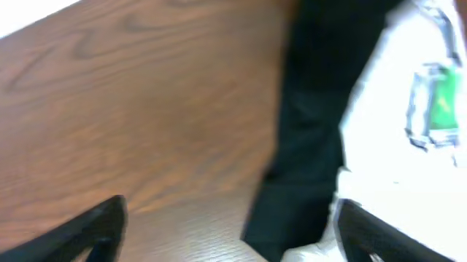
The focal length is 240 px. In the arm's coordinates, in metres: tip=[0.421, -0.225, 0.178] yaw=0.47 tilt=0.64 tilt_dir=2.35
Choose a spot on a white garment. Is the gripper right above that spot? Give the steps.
White garment: at (406, 184)
Spot straight below the gripper: (267, 188)
Offset right in the image ≈ 0.135 m
Offset up in the image ≈ 0.007 m
Image right, in the arm's axes = (cos(yaw), sin(yaw)) = (cos(0.47), sin(0.47)) = (0.892, 0.453)
Image up, in the arm's axes = (-sin(yaw), cos(yaw)) = (-0.453, 0.892)
Move = offset right × image right + offset up × image up = 0.135 × (0.892, 0.453) + 0.007 × (-0.453, 0.892) = (0.117, 0.067) m
Target = tip + move = (0.421, -0.225) + (0.117, 0.067) = (0.538, -0.158) m
Distance to move = √(0.117² + 0.067²) = 0.135 m
Lined up (within 0.02 m)? 0.135 ≥ 0.02, so no
